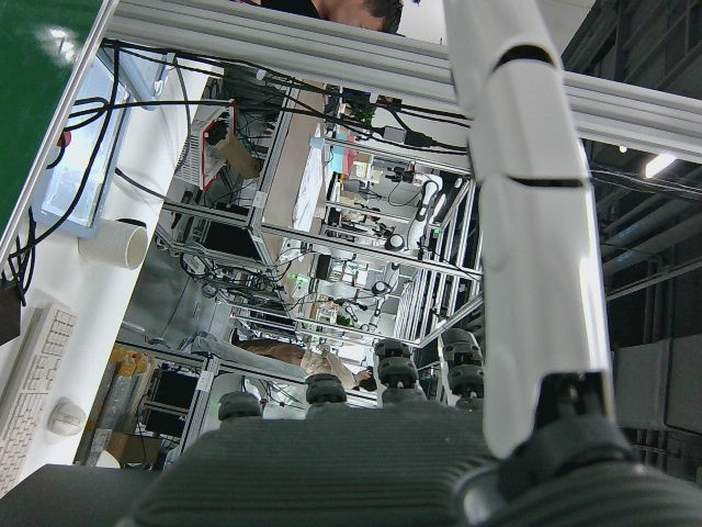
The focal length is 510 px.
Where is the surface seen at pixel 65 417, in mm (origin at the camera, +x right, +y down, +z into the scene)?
(-553, 290, 976)

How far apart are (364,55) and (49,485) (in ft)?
2.34

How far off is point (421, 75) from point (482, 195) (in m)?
0.41

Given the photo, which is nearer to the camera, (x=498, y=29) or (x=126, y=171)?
(x=498, y=29)

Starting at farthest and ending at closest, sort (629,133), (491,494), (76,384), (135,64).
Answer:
(76,384) > (135,64) > (629,133) > (491,494)

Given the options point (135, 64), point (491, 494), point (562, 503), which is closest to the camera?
point (562, 503)

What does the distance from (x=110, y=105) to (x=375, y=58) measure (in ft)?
1.07

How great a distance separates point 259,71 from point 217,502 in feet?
1.75

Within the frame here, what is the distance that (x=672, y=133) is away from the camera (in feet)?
1.80

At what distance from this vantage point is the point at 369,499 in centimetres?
16.7

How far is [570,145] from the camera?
0.17 metres

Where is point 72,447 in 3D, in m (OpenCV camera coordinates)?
(-0.595, 0.383, 1.078)

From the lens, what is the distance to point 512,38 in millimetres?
188

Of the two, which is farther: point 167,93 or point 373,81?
point 167,93

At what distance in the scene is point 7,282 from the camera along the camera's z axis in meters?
0.70

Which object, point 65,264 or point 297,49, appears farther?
point 65,264

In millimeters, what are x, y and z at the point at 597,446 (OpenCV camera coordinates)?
(70, 52, 146)

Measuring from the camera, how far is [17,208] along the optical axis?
348mm

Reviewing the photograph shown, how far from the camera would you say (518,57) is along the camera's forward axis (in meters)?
0.19

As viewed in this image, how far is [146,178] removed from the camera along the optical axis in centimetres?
113.6

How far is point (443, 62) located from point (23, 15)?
1.269 ft

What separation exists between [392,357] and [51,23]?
325 millimetres

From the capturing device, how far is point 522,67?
18.3 centimetres
